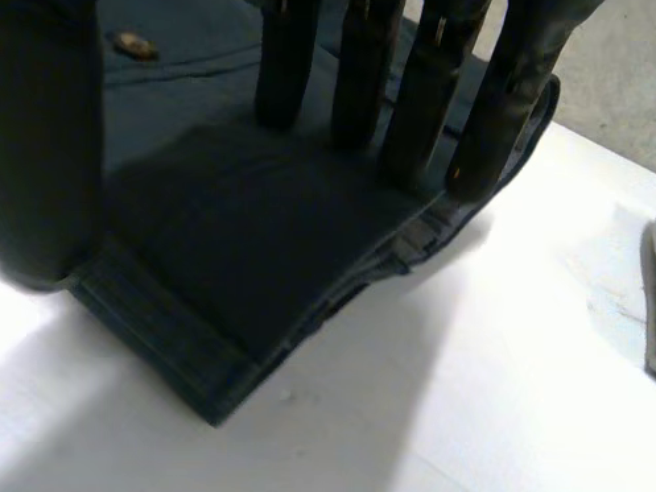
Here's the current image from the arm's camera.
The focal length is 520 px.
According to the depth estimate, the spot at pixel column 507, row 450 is 6.3 inches from the camera.
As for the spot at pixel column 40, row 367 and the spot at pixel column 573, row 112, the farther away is the spot at pixel column 573, row 112.
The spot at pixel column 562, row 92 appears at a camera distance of 23.1 inches.
